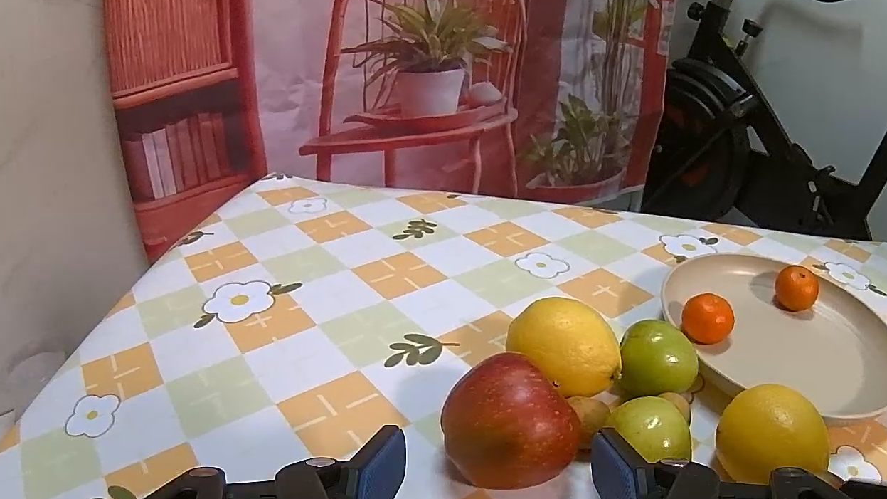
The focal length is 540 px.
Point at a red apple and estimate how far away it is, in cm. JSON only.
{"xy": [512, 433], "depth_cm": 21.6}
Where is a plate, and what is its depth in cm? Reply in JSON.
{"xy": [836, 349], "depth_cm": 34.9}
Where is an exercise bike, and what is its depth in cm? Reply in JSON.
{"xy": [705, 170], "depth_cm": 137.1}
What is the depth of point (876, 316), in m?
0.35
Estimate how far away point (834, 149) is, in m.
1.27
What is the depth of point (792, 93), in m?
1.32
